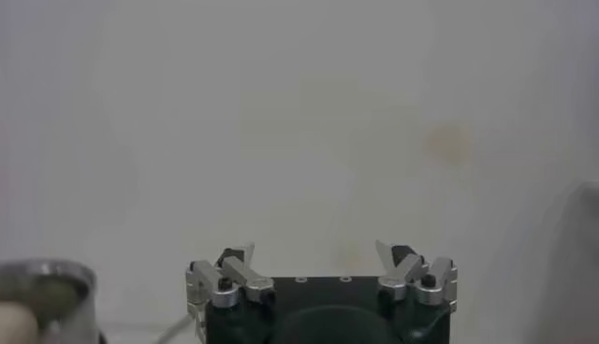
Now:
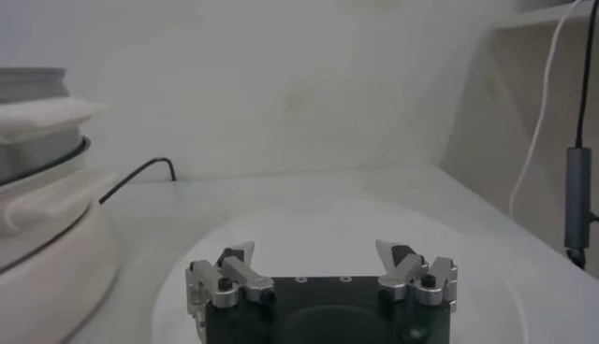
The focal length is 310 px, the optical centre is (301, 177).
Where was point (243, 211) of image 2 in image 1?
out of view
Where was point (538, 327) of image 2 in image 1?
out of view
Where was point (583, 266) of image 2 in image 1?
out of view
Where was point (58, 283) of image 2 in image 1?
out of view
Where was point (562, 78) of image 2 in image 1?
out of view
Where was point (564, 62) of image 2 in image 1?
out of view
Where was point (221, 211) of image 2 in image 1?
out of view
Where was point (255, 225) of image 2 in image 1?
out of view
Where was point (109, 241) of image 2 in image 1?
out of view
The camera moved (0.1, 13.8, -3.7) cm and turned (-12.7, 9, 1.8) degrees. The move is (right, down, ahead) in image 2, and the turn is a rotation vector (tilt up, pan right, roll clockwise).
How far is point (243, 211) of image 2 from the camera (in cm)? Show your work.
In image 1: out of view, so can't triangulate
Depth by eye ≈ 47.4 cm
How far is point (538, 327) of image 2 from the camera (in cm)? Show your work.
In image 1: out of view, so can't triangulate
Depth by eye ≈ 25.6 cm
